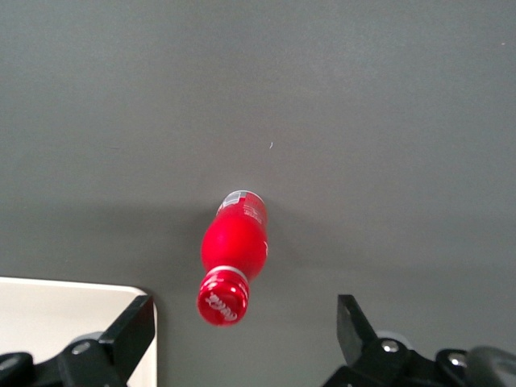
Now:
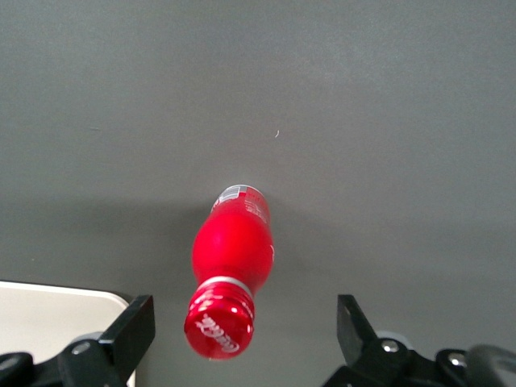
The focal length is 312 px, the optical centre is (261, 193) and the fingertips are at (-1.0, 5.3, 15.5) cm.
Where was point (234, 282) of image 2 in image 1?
[233, 270]
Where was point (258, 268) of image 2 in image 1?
[253, 261]
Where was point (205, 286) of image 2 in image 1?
[211, 273]
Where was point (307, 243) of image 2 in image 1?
[303, 241]
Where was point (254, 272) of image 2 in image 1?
[250, 263]
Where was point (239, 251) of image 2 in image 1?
[238, 246]
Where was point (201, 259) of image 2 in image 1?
[208, 253]
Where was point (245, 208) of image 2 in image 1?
[243, 211]
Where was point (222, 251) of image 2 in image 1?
[224, 246]
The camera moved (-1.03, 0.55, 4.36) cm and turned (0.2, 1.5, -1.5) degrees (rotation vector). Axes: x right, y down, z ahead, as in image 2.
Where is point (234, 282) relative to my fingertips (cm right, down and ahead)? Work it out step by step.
Same point in image 1: (233, 270)
Lens distortion: small
Corrected for the turn = (233, 270) rotated by (-0.2, -1.5, 1.5) degrees = (223, 271)
Parallax in x = 223 - 234 = -11 px
Pixels from centre = 223 - 261 = -38 px
Depth = (focal length × move right - pixels from centre × move ahead) / parallax = (312 × (-1.03) - (-38) × 4.36) / (-11) = (-321.36 - (-165.68)) / (-11) = -155.68 / (-11) = 14.2 cm
Right of the camera = (x - centre x) × depth / focal length = (234 - 261) × 14.2 / 312 = -1.2 cm
Down from the camera = (y - centre y) × depth / focal length = (282 - 193) × 14.2 / 312 = 4.1 cm
From the fingertips = (right, down, depth) - fingertips = (-1.2, 4.1, 14.2) - (-1.0, 5.3, 15.5) = (-0.2, -1.2, -1.3) cm
Between the fingers? maybe
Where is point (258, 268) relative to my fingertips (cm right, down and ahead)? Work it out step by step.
Same point in image 1: (253, 261)
Lens distortion: small
Corrected for the turn = (253, 261) rotated by (-0.2, -1.5, 1.5) degrees = (243, 262)
Parallax in x = 243 - 258 = -15 px
Pixels from centre = 243 - 261 = -18 px
Depth = (focal length × move right - pixels from centre × move ahead) / parallax = (312 × (-1.03) - (-18) × 4.36) / (-15) = (-321.36 - (-78.48)) / (-15) = -242.88 / (-15) = 16.2 cm
Right of the camera = (x - centre x) × depth / focal length = (258 - 261) × 16.2 / 312 = -0.2 cm
Down from the camera = (y - centre y) × depth / focal length = (268 - 193) × 16.2 / 312 = 3.9 cm
From the fingertips = (right, down, depth) - fingertips = (-0.2, 3.9, 16.2) - (-1.0, 5.3, 15.5) = (0.8, -1.4, 0.7) cm
Between the fingers? maybe
